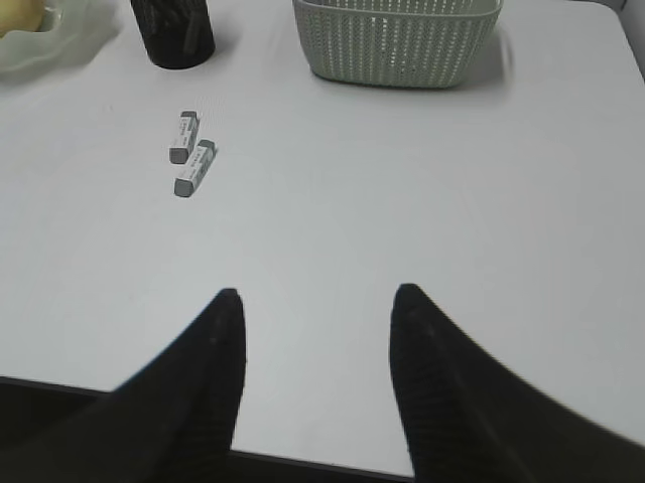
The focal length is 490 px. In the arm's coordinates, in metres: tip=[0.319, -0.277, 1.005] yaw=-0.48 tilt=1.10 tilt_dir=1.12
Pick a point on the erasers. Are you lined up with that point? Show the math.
Erasers: at (183, 137)
Going straight down, the gripper lands: below the picture
Offset right in the picture ~ -0.129 m
Offset up in the picture ~ 0.290 m
Picture right, in the arm's axes = (cos(yaw), sin(yaw)) = (cos(-0.48), sin(-0.48)) = (0.887, -0.462)
Picture up, in the arm's axes = (-sin(yaw), cos(yaw)) = (0.462, 0.887)
Move = offset right * picture right + offset up * picture up = -0.129 * (0.887, -0.462) + 0.290 * (0.462, 0.887) = (0.020, 0.317) m
Goal = tip + move = (0.319, -0.277) + (0.020, 0.317) = (0.339, 0.040) m
Distance to move = sqrt(0.020**2 + 0.317**2) = 0.318 m
Lined up (within 0.02 m)? 0.318 >= 0.02, so no
